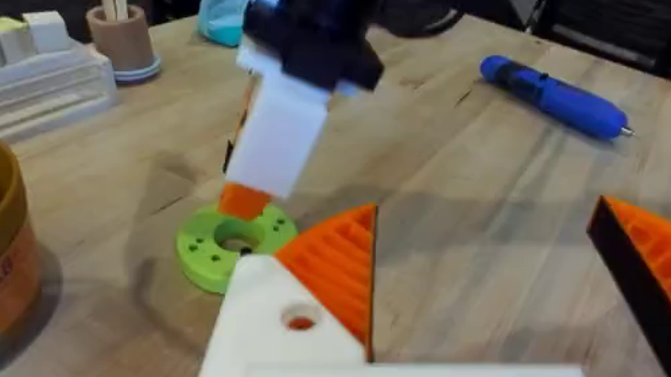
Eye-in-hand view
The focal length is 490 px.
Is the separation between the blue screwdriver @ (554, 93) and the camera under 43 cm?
no

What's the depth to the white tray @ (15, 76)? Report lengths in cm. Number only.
47.0

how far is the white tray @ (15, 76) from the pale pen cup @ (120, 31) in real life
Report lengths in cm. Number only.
11.5

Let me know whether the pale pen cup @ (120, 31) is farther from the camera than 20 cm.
yes

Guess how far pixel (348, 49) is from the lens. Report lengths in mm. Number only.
229

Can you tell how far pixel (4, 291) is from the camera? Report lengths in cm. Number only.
27.4

